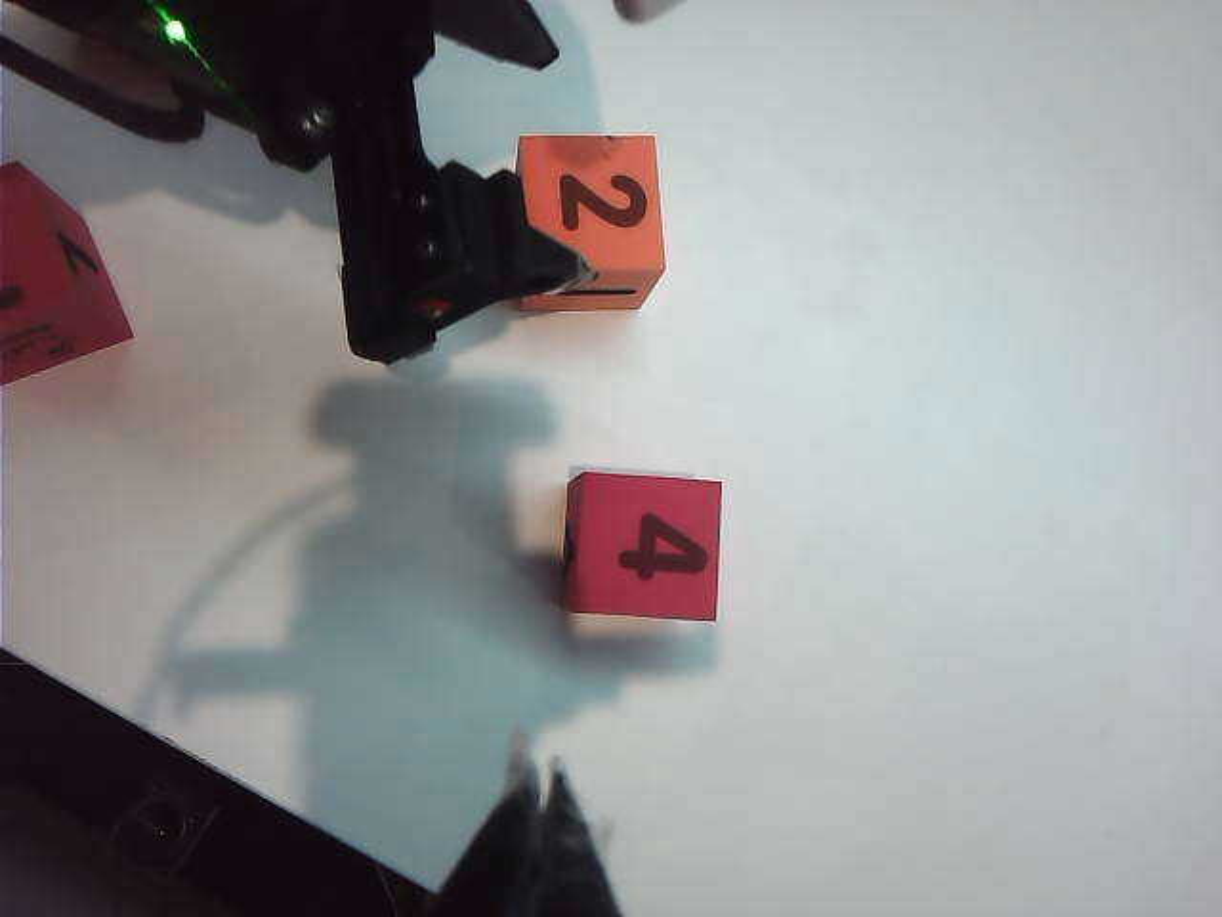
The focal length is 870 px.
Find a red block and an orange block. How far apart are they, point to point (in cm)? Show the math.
Red block: at (642, 533), depth ≈ 30.5 cm
Orange block: at (592, 186), depth ≈ 31.6 cm
Gap in the image plane ≈ 12.7 cm
Depth gap = 31.6 - 30.5 = 1.1 cm
Straight-line distance = sqrt(gap in the image plane^2 + depth gap^2) = sqrt(12.7^2 + 1.1^2) = 12.7 cm
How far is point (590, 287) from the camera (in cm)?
33.0
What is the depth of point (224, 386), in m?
0.334
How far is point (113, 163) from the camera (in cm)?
33.6
